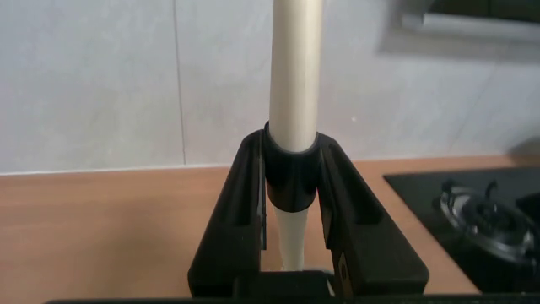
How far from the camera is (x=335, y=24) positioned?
49.8 centimetres

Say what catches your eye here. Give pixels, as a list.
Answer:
- handle [295, 76]

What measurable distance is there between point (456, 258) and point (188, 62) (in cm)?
58.8

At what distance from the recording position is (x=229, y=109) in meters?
0.63

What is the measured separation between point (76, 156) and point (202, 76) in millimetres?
348

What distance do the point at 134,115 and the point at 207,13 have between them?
270 millimetres

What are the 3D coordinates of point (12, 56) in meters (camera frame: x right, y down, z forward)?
(-0.460, -0.178, 0.481)

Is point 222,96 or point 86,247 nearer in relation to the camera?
point 86,247

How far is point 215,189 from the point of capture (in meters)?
0.61

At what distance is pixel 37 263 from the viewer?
1.358 ft

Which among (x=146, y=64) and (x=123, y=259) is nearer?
(x=123, y=259)

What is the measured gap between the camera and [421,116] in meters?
0.66

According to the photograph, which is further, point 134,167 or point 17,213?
point 134,167

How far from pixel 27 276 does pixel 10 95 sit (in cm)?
35.0

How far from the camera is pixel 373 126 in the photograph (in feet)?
2.13

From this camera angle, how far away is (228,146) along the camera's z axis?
685mm

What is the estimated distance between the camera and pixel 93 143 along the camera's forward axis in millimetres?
617

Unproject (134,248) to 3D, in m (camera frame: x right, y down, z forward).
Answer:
(-0.229, 0.158, 0.461)
